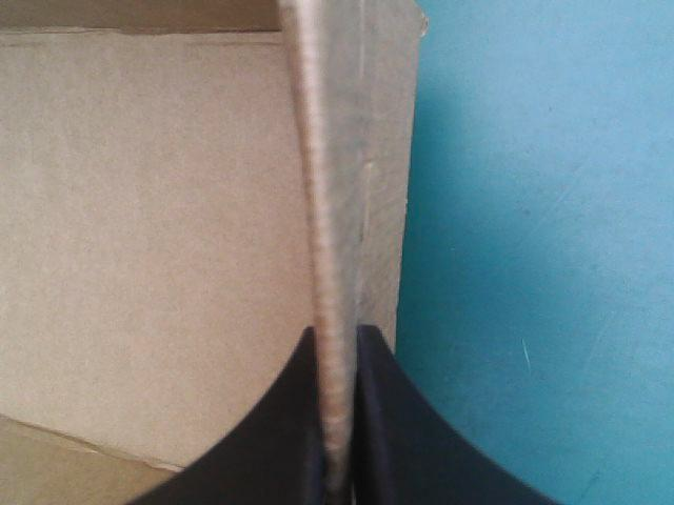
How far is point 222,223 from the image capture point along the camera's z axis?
19.8 centimetres

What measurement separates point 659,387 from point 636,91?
10.9 cm

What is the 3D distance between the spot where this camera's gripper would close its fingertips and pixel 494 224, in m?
0.110

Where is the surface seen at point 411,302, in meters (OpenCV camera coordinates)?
(0.032, 0.031, 0.220)

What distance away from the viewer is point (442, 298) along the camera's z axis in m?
0.215

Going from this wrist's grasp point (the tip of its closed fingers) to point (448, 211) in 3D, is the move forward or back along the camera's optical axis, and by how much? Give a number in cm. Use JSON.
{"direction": "forward", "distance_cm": 8.9}

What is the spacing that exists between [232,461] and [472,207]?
0.528 ft

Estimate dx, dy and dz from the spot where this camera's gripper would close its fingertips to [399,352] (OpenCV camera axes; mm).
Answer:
(26, 21, 101)

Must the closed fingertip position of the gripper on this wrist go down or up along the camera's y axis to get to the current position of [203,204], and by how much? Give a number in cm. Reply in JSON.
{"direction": "up", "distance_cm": 4.1}

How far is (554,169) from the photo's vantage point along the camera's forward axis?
198 millimetres

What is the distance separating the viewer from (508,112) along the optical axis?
20.1cm

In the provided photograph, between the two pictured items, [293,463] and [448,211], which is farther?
[448,211]

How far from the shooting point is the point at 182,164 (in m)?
0.197

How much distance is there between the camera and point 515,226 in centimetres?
20.4

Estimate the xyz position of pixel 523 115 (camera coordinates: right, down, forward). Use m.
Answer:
(0.071, -0.043, 0.199)

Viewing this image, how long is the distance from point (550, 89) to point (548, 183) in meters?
0.035

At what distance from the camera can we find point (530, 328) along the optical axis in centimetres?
20.7

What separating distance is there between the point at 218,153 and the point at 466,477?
0.499ft

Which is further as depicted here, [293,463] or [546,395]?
[546,395]

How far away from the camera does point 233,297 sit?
0.204 metres

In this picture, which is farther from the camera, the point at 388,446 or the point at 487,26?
the point at 487,26

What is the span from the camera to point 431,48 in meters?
0.207

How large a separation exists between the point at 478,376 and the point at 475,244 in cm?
5.4

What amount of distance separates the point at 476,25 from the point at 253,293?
0.134 meters

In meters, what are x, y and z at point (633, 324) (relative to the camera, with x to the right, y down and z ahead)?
(0.111, 0.036, 0.196)
